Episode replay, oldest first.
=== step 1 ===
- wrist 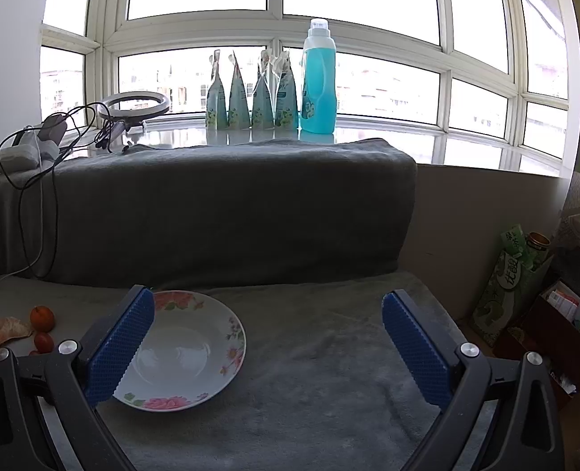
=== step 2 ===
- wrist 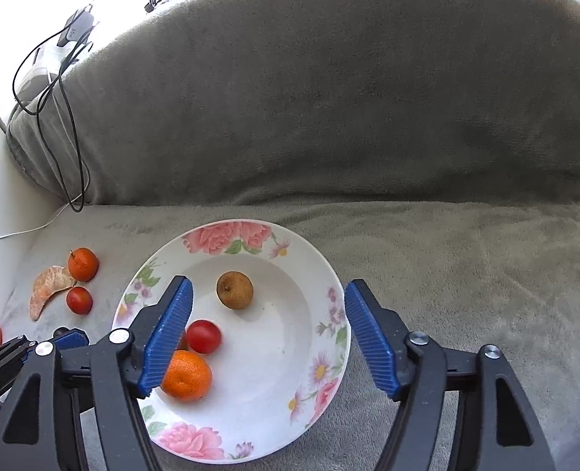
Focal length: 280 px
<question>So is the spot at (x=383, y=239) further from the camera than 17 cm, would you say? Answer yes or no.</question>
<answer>Yes.</answer>
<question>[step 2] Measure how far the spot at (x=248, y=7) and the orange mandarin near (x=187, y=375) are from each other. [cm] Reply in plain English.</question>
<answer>~23.9 cm</answer>
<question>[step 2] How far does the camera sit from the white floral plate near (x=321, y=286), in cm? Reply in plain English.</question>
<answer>17.2 cm, roughly.</answer>
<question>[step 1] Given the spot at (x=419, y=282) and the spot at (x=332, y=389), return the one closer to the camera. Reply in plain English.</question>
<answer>I'd say the spot at (x=332, y=389).</answer>
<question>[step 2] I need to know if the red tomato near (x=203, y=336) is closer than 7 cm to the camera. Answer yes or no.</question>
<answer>No.</answer>
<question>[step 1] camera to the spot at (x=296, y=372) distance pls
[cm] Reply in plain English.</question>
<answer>About 28.1 cm.</answer>
